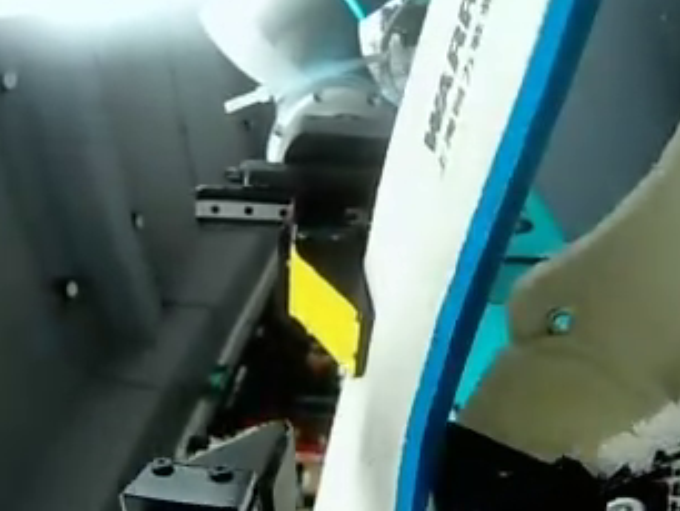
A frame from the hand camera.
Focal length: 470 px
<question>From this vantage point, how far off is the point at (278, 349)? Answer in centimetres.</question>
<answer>417.9 centimetres</answer>
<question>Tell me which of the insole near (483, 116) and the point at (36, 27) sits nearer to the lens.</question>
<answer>the insole near (483, 116)</answer>
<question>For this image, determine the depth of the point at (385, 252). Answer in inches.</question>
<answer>4.2 inches</answer>
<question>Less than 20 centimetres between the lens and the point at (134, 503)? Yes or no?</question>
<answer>yes</answer>
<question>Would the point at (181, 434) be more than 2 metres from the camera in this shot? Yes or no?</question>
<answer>yes</answer>
